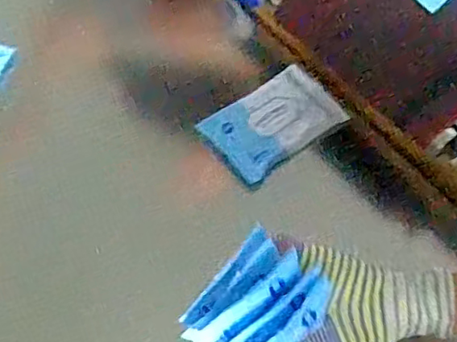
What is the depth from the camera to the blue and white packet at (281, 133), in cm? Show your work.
Opposite edges: (222, 160), (323, 87)
Actual size parallel to the image plane ≈ 12.7 cm
Size in the image = √((323 - 222)² + (160 - 87)²) = 125 px
Focal length ≈ 590 px
Distance = focal length × actual size / size in the image = 590 × 12.7 / 125 = 59.9 cm
